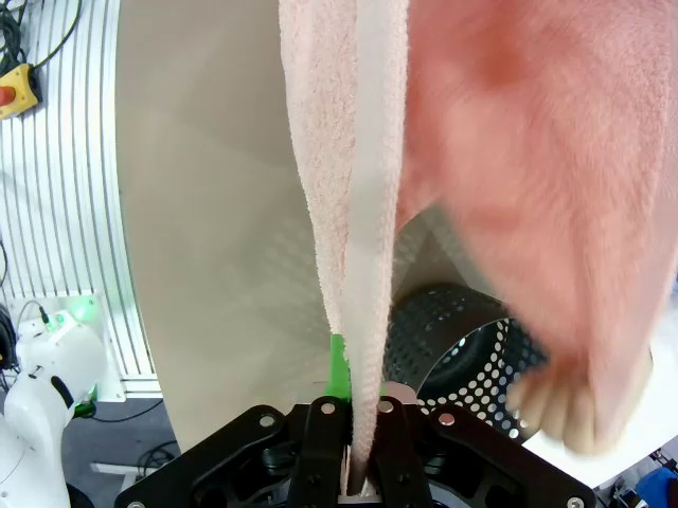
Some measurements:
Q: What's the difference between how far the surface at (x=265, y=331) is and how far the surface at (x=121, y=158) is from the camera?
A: From the camera, the surface at (x=265, y=331) is more distant than the surface at (x=121, y=158) by 0.107 meters.
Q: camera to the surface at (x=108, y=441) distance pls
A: From where the picture was taken, the surface at (x=108, y=441) is about 1.603 meters away.
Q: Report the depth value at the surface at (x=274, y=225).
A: Looking through the camera, the surface at (x=274, y=225) is about 0.506 meters away.
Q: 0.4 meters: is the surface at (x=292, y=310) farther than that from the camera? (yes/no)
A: yes
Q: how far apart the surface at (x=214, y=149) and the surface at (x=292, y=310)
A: In the real scene, the surface at (x=214, y=149) and the surface at (x=292, y=310) are separated by 0.250 meters, point to point.
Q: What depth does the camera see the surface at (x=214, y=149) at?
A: In this image, the depth of the surface at (x=214, y=149) is roughly 0.462 meters.
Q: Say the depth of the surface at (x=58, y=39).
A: From the lens, the surface at (x=58, y=39) is about 0.467 meters away.
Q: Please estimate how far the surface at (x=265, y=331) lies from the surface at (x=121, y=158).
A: The estimated distance from the surface at (x=121, y=158) to the surface at (x=265, y=331) is 0.321 meters.
